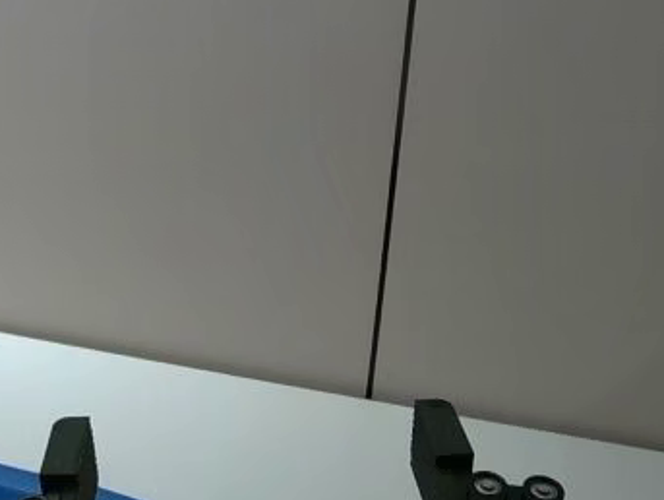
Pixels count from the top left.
Input: quick q: point <659, 138> under 20 cm from the cam?
Output: Nope.
Input: quick q: point <544, 31> under 80 cm from the cam?
Output: Yep.
Input: quick q: point <659, 312> under 20 cm from the cam?
Output: Nope.
